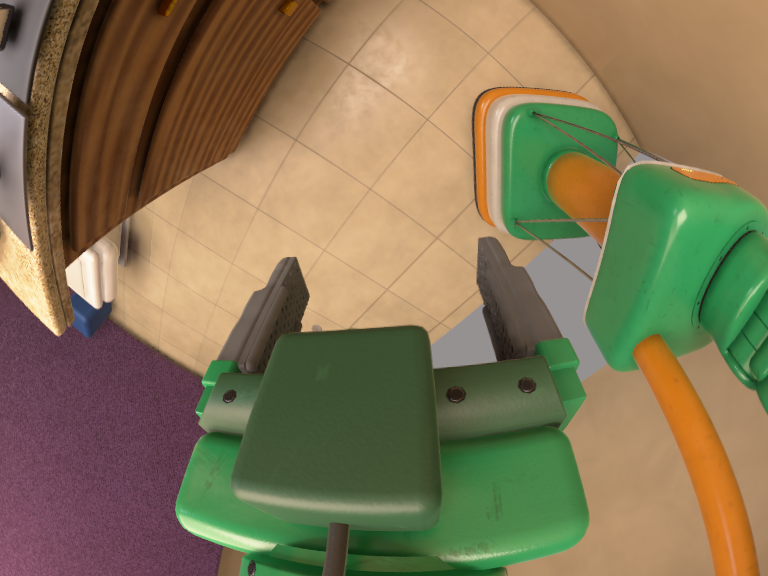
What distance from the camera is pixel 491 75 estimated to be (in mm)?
779

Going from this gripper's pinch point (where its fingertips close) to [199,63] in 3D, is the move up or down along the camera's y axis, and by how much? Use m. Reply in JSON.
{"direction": "up", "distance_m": 0.414}

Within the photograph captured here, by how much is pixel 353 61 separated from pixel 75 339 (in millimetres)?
2383

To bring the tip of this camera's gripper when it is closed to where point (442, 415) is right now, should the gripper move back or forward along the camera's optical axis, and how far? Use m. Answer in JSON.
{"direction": "back", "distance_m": 0.096}

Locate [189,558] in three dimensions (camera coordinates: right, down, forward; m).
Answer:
(-1.137, 1.582, 0.951)

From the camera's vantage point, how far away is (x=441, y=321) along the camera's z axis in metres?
1.439

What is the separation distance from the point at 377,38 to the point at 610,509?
2554 millimetres

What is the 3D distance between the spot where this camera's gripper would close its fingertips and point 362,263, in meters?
1.105

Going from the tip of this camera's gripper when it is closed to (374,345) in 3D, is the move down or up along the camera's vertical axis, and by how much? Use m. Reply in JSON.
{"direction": "down", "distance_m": 0.021}

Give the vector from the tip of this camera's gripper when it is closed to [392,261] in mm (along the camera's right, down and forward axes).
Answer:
(33, -100, 1086)

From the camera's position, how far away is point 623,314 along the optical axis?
30.0cm

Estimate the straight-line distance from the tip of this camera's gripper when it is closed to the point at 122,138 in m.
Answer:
0.521

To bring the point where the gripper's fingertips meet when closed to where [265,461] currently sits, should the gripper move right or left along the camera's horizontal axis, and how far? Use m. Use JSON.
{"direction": "left", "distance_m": 0.020}

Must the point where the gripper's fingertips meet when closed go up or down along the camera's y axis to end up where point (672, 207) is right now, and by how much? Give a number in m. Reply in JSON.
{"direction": "up", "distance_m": 0.073}

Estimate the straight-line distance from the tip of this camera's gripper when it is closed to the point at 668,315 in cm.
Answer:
37.2

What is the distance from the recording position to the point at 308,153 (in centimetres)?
97.7

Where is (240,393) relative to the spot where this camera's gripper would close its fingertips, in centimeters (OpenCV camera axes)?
(-4.2, 4.0, -8.5)

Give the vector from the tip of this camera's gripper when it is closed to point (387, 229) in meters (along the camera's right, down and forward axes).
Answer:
(0.012, -0.219, 0.998)

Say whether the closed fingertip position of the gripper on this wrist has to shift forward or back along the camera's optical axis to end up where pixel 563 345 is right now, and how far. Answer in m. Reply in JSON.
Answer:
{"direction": "back", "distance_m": 0.078}

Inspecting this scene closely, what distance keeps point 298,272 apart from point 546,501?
5.73 inches
